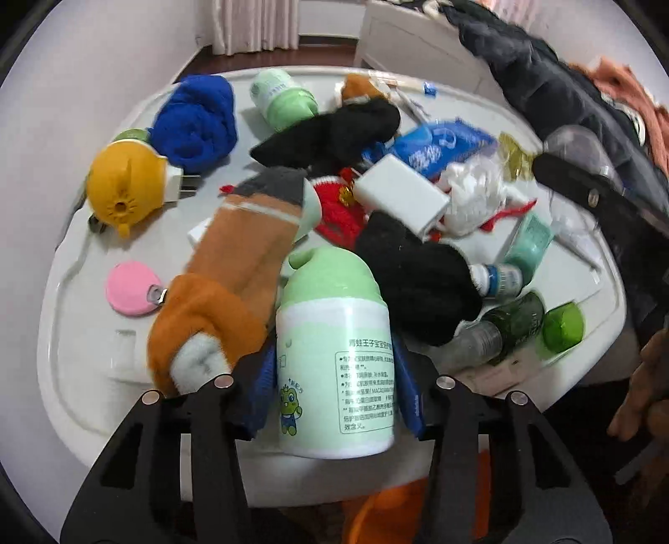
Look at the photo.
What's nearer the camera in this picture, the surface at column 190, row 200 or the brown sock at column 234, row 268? The brown sock at column 234, row 268.
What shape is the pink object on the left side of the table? It is a rounded, flattened oval.
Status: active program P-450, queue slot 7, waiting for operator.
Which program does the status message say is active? P-450
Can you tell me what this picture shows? A gripper is at a white table cluttered with socks, bottles, wrappers and other small household items.
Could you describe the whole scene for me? A white table with rounded corners is covered in a jumble of socks, bottles, a blue packet and other small things. Black gripper jaws with blue pads reach in from the bottom around a white and green bottle. Behind the table there are pale curtains, and dark and orange fabric is piled on the right.
